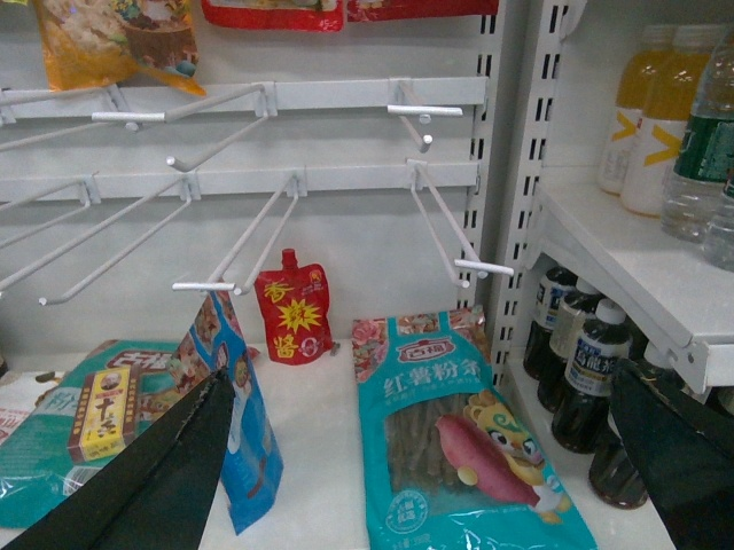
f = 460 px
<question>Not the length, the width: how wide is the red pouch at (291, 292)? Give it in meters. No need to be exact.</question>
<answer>I'd put it at 0.09 meters.</answer>
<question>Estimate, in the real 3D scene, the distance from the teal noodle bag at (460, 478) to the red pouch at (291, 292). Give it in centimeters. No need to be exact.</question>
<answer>Somewhere around 32 centimeters.</answer>
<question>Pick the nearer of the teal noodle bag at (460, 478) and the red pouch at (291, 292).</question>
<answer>The teal noodle bag.</answer>
